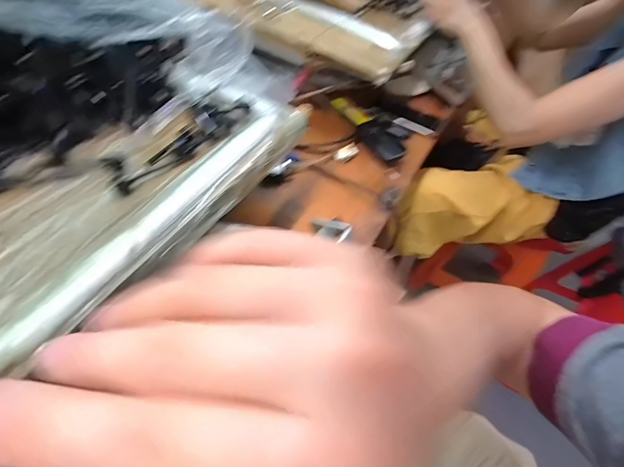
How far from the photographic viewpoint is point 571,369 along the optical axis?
0.194 meters

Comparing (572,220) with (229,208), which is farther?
(572,220)

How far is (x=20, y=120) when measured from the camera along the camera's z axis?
28.5cm

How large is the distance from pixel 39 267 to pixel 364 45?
0.592 metres

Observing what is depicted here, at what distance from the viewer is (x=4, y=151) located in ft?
0.901

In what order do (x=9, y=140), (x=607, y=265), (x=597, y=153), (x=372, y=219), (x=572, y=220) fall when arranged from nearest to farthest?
(x=9, y=140), (x=372, y=219), (x=597, y=153), (x=572, y=220), (x=607, y=265)

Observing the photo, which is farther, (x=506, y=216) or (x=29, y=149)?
(x=506, y=216)

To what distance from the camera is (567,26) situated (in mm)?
721

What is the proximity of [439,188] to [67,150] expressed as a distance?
0.620 metres

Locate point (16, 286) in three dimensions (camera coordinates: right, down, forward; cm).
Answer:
(-21.4, 3.8, 21.6)

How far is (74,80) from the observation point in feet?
1.023

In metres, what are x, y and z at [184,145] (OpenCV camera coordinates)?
(-0.135, -0.093, 0.317)

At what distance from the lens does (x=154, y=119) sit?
0.332 m

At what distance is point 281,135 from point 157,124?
0.137 m

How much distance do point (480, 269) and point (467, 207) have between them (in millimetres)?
788

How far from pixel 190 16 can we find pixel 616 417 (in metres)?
0.482

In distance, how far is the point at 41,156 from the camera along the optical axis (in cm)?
28.8

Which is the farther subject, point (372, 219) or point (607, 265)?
point (607, 265)

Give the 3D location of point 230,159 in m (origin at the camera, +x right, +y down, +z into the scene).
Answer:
(-0.082, -0.074, 0.301)

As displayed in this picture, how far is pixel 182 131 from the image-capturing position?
0.321m

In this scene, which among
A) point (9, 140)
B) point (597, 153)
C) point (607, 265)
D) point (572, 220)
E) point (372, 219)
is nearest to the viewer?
point (9, 140)

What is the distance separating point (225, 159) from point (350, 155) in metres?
0.301

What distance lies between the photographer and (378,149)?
1.845ft
